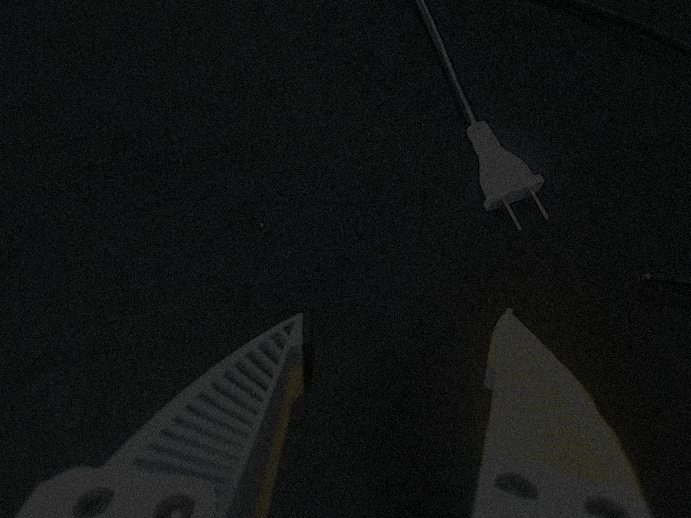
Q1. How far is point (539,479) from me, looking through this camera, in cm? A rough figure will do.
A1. Along the camera's viewing axis, point (539,479) is 8 cm out.

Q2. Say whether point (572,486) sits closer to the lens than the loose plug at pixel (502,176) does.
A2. yes

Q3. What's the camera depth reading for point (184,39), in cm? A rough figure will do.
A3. The depth at point (184,39) is 23 cm.

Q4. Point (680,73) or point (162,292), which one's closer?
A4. From the camera's viewpoint, the closer of point (162,292) and point (680,73) is point (162,292).

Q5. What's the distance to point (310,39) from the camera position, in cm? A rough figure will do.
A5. In this image, the depth of point (310,39) is roughly 23 cm.

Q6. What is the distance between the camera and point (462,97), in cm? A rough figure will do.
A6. From the lens, point (462,97) is about 22 cm away.

